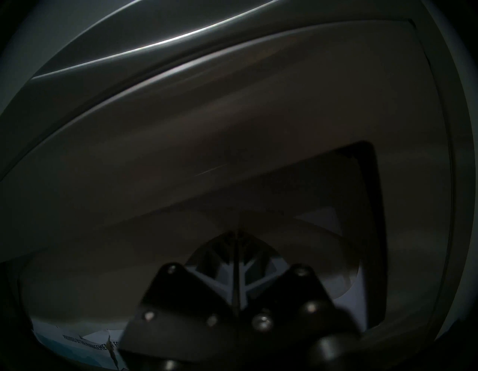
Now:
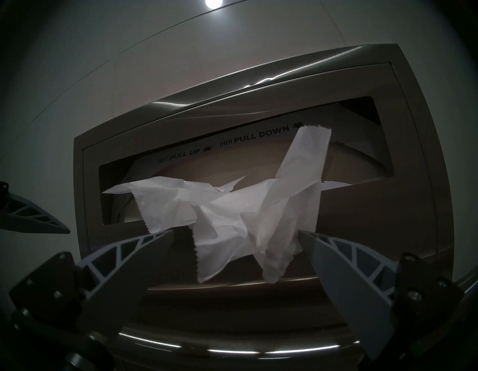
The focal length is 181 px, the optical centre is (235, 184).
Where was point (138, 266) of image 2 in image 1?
on the gripper
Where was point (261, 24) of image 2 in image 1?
out of view
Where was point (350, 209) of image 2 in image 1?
out of view
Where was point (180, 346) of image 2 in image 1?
out of view
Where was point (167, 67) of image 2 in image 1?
out of view
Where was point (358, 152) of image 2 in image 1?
[315, 230]
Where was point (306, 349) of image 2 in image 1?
out of view
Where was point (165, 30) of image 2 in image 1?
out of view
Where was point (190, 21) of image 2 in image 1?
out of view
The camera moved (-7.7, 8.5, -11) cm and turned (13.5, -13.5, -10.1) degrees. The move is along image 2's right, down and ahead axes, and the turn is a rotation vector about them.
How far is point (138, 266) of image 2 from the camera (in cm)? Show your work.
Same point in image 1: it moves with the camera, so can't triangulate
Depth by eye ≈ 7.4 cm
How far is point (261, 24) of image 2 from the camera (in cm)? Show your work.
Same point in image 1: out of view, so can't triangulate
Depth by eye ≈ 18.9 cm
